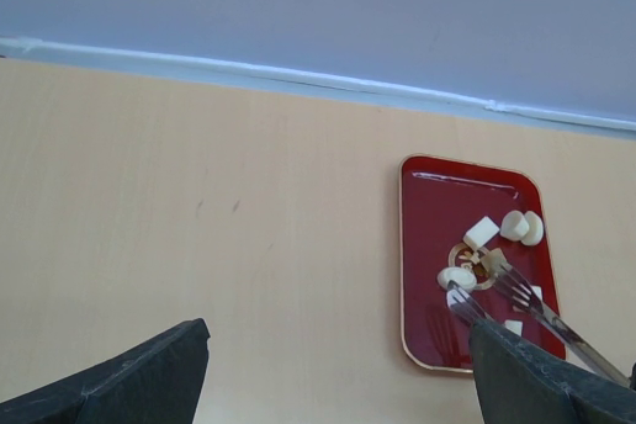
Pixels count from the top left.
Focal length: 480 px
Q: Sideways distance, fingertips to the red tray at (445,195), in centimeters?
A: Right by 10.4 centimeters
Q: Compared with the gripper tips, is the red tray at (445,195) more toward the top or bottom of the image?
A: Top
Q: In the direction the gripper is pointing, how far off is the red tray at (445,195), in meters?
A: 0.321 meters
